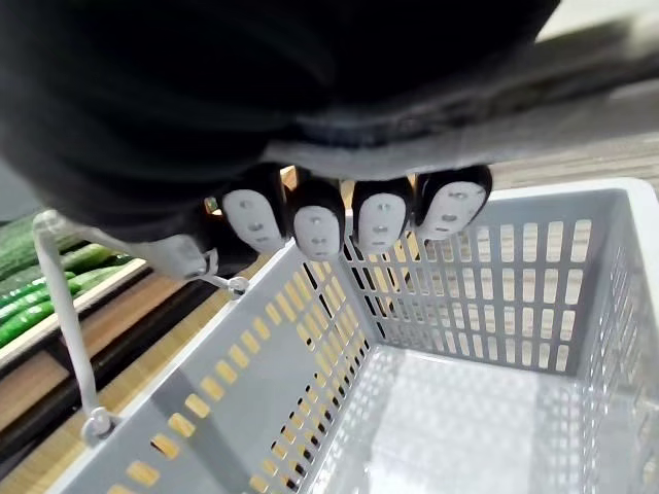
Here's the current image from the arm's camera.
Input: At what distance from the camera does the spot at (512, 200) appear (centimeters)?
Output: 22.6 centimeters
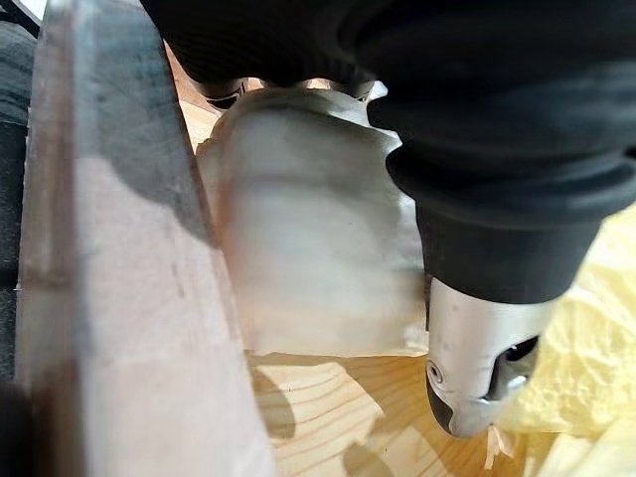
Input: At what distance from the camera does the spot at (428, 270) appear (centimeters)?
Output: 7.0 centimeters
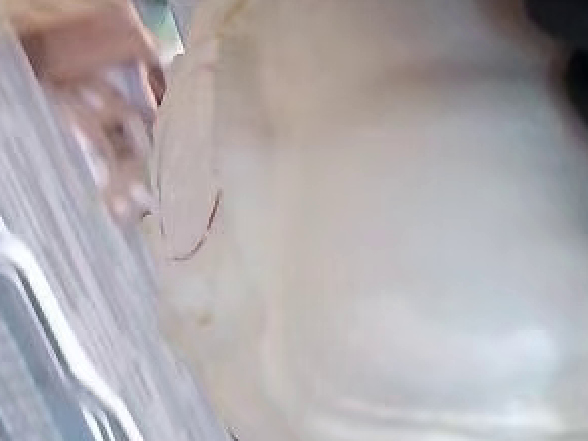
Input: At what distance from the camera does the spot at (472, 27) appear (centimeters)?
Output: 7.1 centimeters
